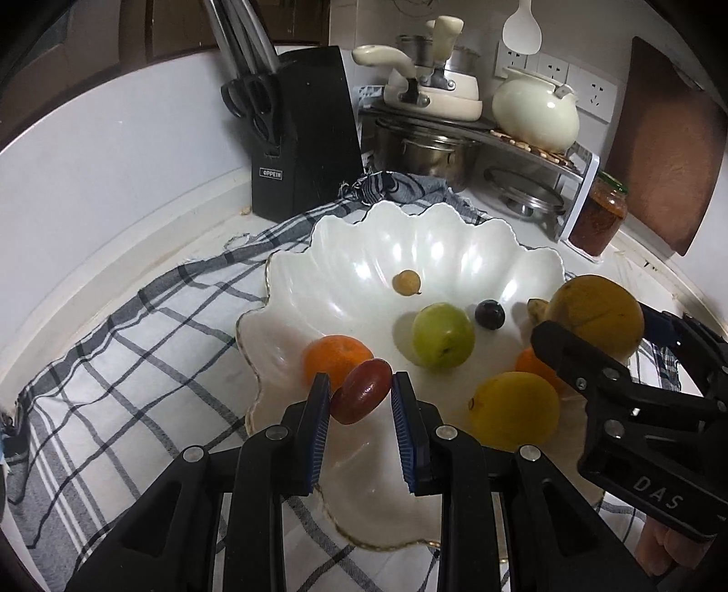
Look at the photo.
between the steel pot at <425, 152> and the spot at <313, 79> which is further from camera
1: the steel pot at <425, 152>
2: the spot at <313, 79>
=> 1
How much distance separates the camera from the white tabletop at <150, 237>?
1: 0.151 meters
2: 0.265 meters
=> 2
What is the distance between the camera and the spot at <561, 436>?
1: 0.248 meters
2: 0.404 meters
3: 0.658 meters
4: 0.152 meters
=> 4
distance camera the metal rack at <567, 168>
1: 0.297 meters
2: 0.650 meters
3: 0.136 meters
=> 1
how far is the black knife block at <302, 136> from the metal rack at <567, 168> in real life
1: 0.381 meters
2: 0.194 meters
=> 1
